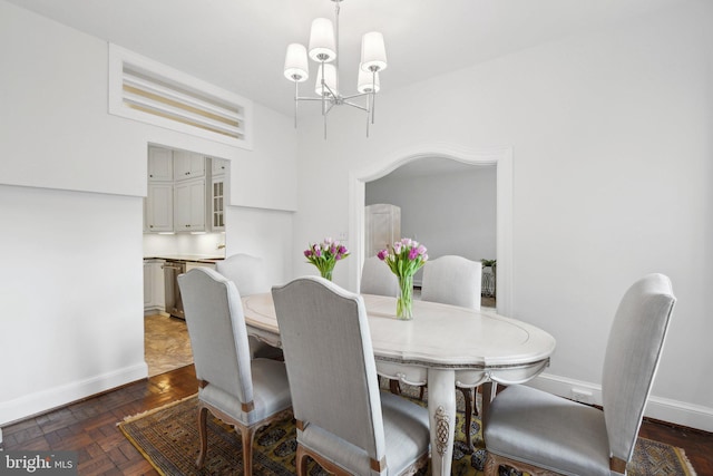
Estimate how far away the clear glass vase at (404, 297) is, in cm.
190.6
